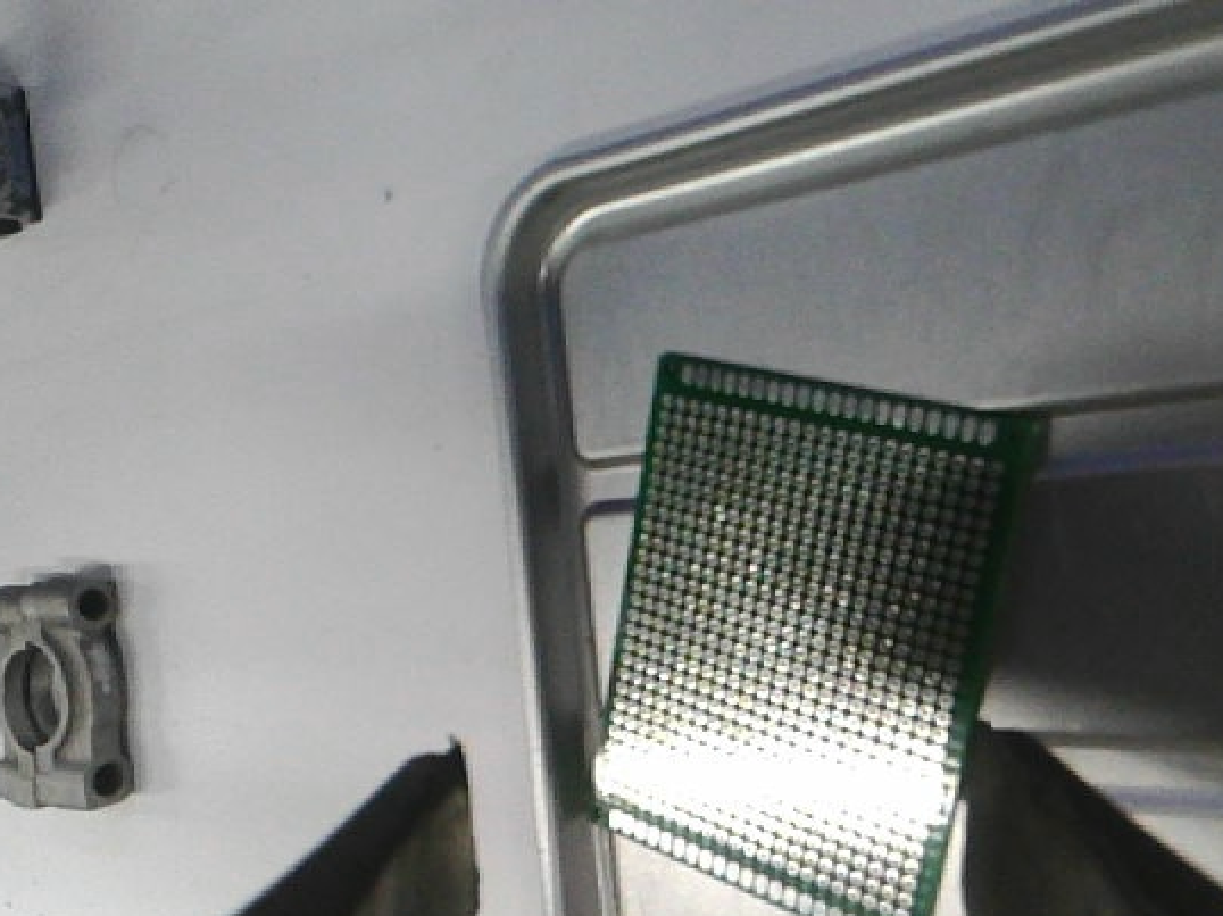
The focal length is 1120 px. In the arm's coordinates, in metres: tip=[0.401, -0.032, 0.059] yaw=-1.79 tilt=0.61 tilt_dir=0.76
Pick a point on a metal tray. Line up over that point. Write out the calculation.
Metal tray: at (1140, 221)
Where the gripper would land: (899, 730)
Offset right in the image ≈ 0.033 m
Offset up in the image ≈ 0.068 m
Image right, in the arm's axes = (cos(yaw), sin(yaw)) = (cos(-1.79), sin(-1.79)) = (-0.217, -0.976)
Image up, in the arm's axes = (-sin(yaw), cos(yaw)) = (0.976, -0.217)
Move = offset right × image right + offset up × image up = 0.033 × (-0.217, -0.976) + 0.068 × (0.976, -0.217) = (0.059, -0.047) m
Goal = tip + move = (0.401, -0.032) + (0.059, -0.047) = (0.460, -0.079) m
Length of the move = √(0.059² + (-0.047)²) = 0.075 m
Lined up before the move (within 0.02 m)? 0.075 ≥ 0.02, so no
